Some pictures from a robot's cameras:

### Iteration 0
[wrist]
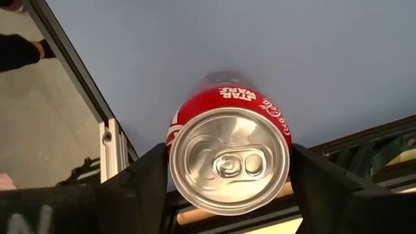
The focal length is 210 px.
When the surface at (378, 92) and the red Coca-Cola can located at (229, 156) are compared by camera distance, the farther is the surface at (378, 92).
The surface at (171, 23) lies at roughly 17.1cm from the camera.
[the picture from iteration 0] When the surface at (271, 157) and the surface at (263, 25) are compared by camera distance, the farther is the surface at (263, 25).

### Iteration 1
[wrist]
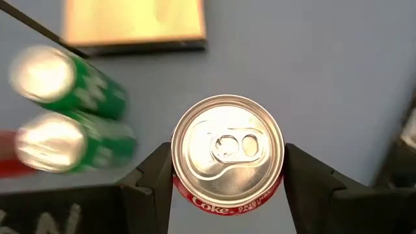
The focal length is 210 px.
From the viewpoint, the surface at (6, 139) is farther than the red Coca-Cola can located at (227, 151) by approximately 16.4cm.
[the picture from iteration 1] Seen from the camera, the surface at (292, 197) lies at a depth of 8.6cm.
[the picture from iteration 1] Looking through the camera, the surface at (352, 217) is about 5.5cm away.
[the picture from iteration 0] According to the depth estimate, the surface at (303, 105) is 18.0cm from the camera.
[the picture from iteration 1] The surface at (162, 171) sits 7.4cm from the camera.
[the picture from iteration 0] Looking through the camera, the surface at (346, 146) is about 18.6cm away.
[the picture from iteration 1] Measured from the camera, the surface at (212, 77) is 31.6cm away.
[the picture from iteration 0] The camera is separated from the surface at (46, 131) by 108.7cm.
